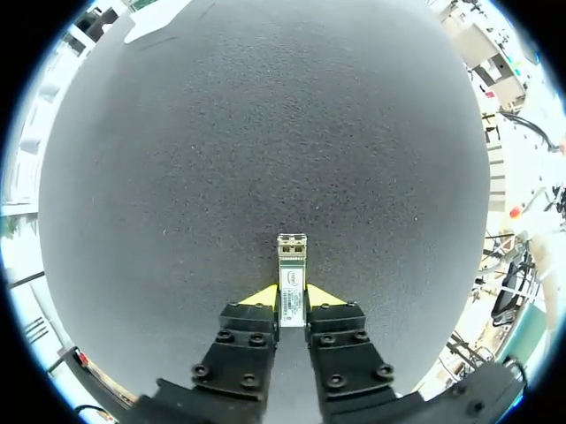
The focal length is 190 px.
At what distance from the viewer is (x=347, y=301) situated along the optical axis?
0.106 meters

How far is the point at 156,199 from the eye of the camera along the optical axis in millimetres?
95

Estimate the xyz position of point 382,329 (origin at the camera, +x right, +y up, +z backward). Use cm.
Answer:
(6.8, -8.5, -10.9)

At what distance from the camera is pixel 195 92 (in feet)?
0.306

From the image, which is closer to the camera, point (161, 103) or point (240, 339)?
point (240, 339)

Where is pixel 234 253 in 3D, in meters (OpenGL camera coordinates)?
(-0.032, -0.021, -0.100)

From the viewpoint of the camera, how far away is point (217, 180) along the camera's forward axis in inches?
3.85

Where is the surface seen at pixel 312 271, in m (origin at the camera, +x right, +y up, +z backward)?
(0.012, -0.032, -0.103)

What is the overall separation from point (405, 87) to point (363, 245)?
0.130 meters

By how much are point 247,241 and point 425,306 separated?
149mm

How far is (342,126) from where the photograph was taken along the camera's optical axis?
101 millimetres

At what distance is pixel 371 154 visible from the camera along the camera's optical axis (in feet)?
0.336

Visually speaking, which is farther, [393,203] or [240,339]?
[393,203]

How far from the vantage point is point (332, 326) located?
0.070 metres

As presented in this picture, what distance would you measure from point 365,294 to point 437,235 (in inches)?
2.83

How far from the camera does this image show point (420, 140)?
10.4cm

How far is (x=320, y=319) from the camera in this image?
0.073 meters

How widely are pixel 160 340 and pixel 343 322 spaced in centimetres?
14.6

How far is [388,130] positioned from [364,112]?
0.065 feet

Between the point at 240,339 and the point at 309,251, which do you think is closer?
the point at 240,339

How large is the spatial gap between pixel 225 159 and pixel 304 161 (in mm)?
45
